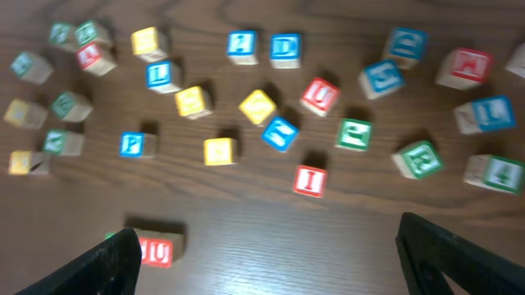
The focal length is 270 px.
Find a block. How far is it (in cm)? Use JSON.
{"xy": [381, 81], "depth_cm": 27.7}
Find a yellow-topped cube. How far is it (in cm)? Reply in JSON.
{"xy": [257, 106], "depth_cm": 30.2}
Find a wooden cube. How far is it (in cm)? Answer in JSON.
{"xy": [31, 68], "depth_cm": 37.3}
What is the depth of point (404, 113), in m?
0.299
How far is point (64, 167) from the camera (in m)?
0.383
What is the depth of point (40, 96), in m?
0.400
